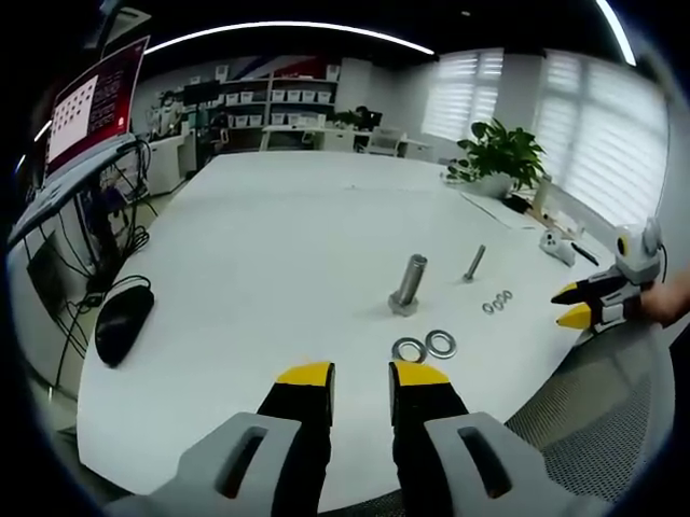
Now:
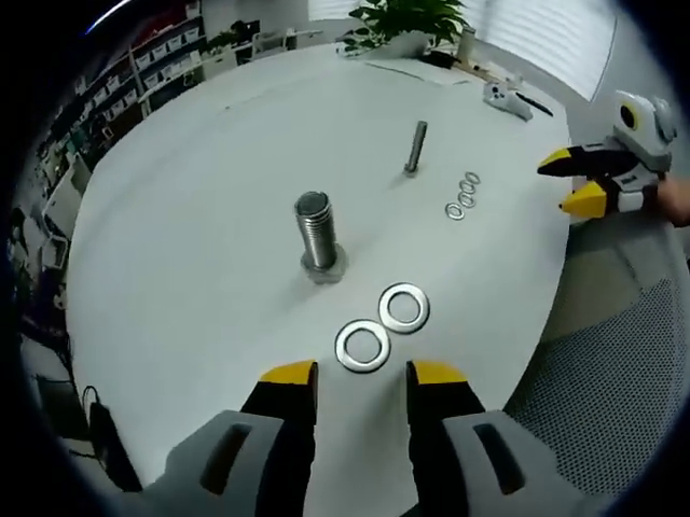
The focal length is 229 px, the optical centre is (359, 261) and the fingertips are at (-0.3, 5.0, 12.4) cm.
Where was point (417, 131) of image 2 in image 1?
[478, 252]
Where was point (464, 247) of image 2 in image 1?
[488, 329]
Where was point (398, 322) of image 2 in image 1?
[435, 350]
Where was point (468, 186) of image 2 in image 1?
[502, 298]
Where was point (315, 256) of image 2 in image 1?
[404, 292]
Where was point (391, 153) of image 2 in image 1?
[457, 262]
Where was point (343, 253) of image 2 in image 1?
[416, 303]
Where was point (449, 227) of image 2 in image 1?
[482, 316]
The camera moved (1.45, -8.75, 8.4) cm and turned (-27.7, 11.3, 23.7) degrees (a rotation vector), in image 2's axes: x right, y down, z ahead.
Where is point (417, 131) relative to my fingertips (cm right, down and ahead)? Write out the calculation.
Same point in image 1: (478, 252)
Lens distortion: too large to triangulate
Estimated depth ≈ 17.2 cm
Right of the camera ≈ 5.1 cm
Down from the camera ≈ -11.4 cm
From the fingertips = (right, down, depth) - fingertips = (5.1, -11.4, 17.2) - (-0.3, 5.0, 12.4) = (5.4, -16.4, 4.8) cm
Between the fingers? no
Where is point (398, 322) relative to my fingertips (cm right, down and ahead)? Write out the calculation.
Same point in image 1: (435, 350)
Lens distortion: small
Without the rotation = (435, 350) rotated by (27.7, -11.3, -23.7) degrees = (391, 211)
Parallax in y = 211 - 322 = -111 px
Pixels from centre = 211 - 261 = -50 px
Depth = (focal length × move down - pixels from centre × move ahead) / parallax = (229 × (-8.75) - (-50) × 8.4) / (-111) = (-2003.75 - (-420)) / (-111) = -1583.75 / (-111) = 14.3 cm
Right of the camera = (x - centre x) × depth / focal length = (398 - 359) × 14.3 / 229 = 2.4 cm
Down from the camera = (y - centre y) × depth / focal length = (322 - 261) × 14.3 / 229 = 3.8 cm
From the fingertips = (right, down, depth) - fingertips = (2.4, 3.8, 14.3) - (-0.3, 5.0, 12.4) = (2.7, -1.2, 1.9) cm
Between the fingers? no
